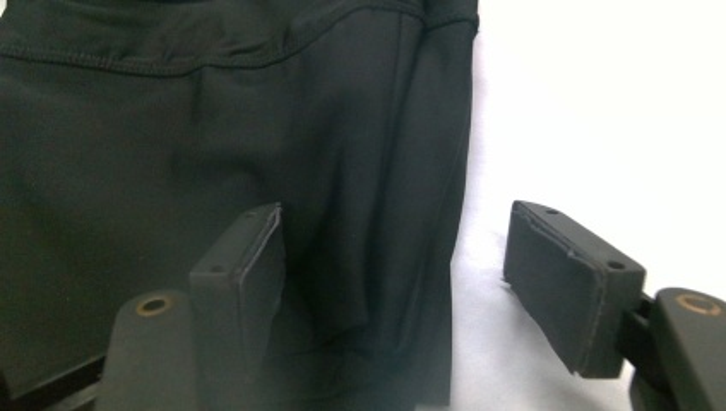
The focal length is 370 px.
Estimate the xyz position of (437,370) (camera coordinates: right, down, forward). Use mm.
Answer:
(21, 46, 103)

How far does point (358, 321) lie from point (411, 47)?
112 mm

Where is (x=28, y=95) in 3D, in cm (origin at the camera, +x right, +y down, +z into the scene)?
(-15.6, -5.1, 17.3)

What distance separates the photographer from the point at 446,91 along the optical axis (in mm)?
139

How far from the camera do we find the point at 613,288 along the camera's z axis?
0.069m

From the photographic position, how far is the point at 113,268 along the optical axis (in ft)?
0.490

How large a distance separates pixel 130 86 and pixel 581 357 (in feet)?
0.674

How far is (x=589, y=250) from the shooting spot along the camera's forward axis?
75 millimetres

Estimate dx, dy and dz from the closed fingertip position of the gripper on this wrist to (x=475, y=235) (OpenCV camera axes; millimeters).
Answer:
(30, 4, 15)

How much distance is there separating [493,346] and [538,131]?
84 millimetres

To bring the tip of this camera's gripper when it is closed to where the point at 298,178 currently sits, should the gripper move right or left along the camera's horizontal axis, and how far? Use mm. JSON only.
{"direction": "left", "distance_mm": 34}

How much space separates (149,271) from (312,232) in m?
0.070

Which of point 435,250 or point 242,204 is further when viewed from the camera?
point 242,204

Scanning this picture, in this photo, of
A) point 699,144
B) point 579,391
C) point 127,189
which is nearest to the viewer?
point 579,391

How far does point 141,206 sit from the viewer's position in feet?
0.522

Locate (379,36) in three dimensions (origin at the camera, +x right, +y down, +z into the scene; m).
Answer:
(0.007, -0.071, 0.156)

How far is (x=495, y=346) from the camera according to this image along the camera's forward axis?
5.01 inches

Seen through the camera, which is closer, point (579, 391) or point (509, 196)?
point (579, 391)

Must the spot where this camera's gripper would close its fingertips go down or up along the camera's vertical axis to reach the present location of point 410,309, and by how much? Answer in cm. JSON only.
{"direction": "down", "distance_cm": 2.4}

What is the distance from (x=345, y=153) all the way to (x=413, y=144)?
0.98 inches

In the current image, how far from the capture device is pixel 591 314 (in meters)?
0.071

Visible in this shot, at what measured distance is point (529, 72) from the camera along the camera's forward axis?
0.156 metres

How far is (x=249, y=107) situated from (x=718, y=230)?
0.598 feet

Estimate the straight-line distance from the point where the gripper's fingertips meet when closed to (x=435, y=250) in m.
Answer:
0.017

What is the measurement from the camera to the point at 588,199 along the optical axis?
136 millimetres

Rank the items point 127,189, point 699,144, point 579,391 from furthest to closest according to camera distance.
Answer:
1. point 127,189
2. point 699,144
3. point 579,391
